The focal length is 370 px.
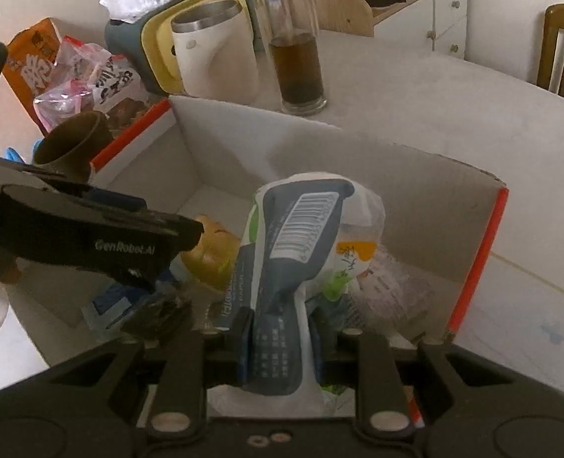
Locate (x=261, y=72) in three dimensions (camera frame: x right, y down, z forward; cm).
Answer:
(-3.1, -23.2, 51.6)

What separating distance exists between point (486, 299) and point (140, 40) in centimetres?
47.3

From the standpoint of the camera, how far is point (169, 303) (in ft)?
0.893

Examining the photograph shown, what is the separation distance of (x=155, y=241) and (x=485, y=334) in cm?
22.8

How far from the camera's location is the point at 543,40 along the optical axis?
26.39 inches

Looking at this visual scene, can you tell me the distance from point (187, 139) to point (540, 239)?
335mm

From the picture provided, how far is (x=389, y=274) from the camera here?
0.739ft

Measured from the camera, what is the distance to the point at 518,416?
51mm

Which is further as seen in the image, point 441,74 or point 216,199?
point 441,74

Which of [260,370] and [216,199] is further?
[216,199]

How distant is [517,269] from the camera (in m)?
0.256

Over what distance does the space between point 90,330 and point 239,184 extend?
19.2 cm

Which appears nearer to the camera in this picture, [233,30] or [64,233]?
[64,233]

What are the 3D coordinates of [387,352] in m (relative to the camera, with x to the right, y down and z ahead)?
(0.025, 0.029, 0.082)

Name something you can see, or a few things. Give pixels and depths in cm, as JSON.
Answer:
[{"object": "grey-and-white pouch", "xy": [290, 237], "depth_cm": 12.6}]

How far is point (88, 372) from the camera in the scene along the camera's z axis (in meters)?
0.073

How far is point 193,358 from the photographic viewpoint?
0.078 meters

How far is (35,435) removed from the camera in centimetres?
4.5
